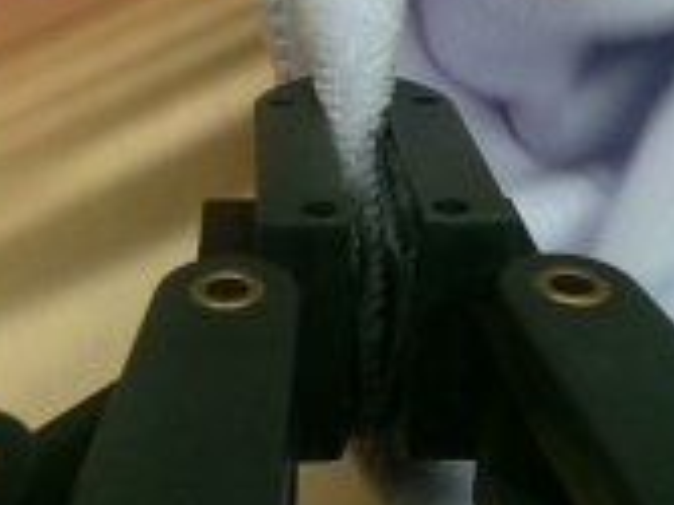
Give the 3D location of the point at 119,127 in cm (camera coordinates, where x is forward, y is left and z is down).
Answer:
(16.9, 4.3, -2.5)

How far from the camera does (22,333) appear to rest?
6.00 inches

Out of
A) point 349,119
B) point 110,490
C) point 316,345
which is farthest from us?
point 349,119

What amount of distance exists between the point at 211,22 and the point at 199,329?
121mm

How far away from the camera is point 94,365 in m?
0.151

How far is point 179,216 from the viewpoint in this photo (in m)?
0.162

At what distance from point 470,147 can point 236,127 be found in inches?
3.24

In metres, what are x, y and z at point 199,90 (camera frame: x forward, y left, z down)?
(0.173, 0.028, -0.033)

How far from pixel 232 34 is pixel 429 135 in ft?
0.299

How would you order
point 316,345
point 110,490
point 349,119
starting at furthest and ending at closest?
point 349,119, point 316,345, point 110,490

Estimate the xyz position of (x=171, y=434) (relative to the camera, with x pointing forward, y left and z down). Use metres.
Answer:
(0.061, 0.012, 0.012)

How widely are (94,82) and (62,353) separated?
0.184 ft

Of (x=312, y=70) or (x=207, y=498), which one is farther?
(x=312, y=70)

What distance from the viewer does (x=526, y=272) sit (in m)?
0.079

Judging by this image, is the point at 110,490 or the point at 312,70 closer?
the point at 110,490

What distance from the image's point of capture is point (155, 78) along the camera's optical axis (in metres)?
0.173

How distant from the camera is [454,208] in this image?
0.285ft

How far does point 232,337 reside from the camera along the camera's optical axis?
0.232 feet

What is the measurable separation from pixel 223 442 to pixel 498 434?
32 millimetres

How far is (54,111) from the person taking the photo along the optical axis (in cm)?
17.0

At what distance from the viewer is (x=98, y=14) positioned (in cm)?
17.7

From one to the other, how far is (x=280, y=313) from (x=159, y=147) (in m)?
0.101
